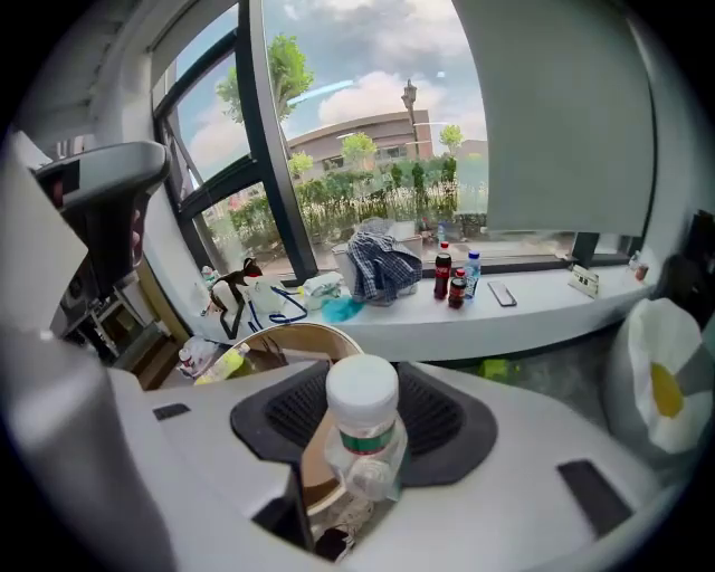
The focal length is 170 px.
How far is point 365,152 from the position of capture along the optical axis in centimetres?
58.2

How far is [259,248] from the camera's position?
3.203ft

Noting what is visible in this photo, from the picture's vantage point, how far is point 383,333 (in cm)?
62.0

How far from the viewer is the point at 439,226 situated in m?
0.736

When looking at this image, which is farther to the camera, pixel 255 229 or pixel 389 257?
pixel 255 229

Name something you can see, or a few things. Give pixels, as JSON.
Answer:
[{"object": "white-capped bottle", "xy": [362, 436]}]

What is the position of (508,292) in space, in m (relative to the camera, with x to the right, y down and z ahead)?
(0.621, 0.055, 0.583)

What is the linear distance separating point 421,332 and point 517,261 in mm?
646

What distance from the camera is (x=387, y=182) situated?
65.4 centimetres

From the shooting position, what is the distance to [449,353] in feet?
2.084

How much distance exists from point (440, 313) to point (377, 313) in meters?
0.245

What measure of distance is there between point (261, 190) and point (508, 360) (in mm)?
1516

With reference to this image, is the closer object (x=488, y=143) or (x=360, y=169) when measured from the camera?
(x=488, y=143)

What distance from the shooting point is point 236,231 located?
92.9 cm

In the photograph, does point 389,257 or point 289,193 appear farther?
point 289,193

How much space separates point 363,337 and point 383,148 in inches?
29.99

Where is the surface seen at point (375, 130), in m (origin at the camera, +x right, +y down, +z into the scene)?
(0.048, -0.572, 0.516)

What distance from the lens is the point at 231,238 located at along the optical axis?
3.174ft
